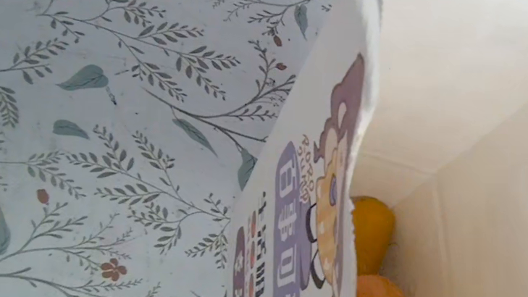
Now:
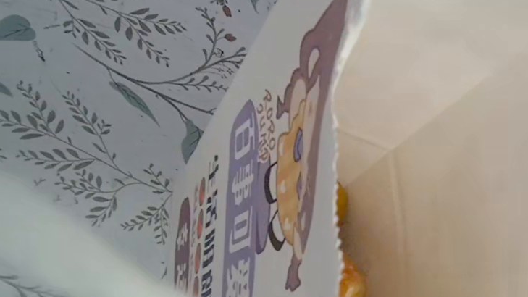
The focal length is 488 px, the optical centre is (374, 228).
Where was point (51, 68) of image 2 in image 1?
[122, 110]
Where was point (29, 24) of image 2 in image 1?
[102, 72]
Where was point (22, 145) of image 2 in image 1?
[99, 183]
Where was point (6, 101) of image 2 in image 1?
[84, 144]
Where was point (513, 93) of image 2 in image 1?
out of view
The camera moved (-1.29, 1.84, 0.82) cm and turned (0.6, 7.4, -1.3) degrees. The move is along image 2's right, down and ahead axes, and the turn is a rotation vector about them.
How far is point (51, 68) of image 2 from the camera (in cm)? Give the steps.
Match in image 1: (122, 110)
Lens distortion: small, but non-square pixels can throw off triangulation
Depth ≈ 32.5 cm
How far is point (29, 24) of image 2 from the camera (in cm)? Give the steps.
Match in image 1: (102, 72)
Lens distortion: small, but non-square pixels can throw off triangulation
Depth ≈ 32.6 cm
